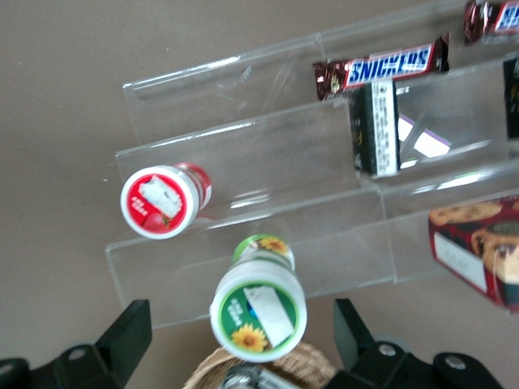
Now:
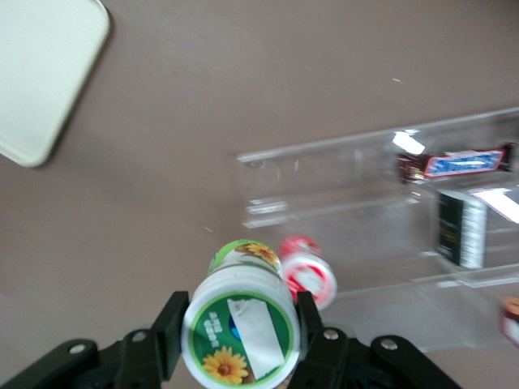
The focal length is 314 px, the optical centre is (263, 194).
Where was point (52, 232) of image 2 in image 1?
out of view
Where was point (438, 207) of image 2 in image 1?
[349, 109]
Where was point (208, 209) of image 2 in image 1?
[98, 152]
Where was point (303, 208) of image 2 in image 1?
[210, 144]
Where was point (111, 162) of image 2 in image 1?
out of view
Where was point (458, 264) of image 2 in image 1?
[375, 174]
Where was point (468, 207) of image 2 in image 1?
[376, 92]
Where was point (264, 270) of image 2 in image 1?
moved
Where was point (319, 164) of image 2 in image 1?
[225, 89]
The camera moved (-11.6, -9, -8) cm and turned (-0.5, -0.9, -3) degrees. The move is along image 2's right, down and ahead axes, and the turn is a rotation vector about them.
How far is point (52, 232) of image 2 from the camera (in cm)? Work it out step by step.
In image 1: out of view, so can't triangulate
Estimated depth: about 49.2 cm
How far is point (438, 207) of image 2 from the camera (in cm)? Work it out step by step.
In image 1: (349, 109)
Lens distortion: small
Without the rotation = (349, 109) rotated by (0.5, 0.9, 3) degrees = (359, 110)
Shift in y = 110 - 207 = -97 px
Pixels from centre = 110 - 194 = -84 px
Depth = (focal length * move down - pixels from centre * move ahead) / shift = (314 * (-9) - (-84) * (-8)) / (-97) = (-2826 - 672) / (-97) = -3498 / (-97) = 36.1 cm
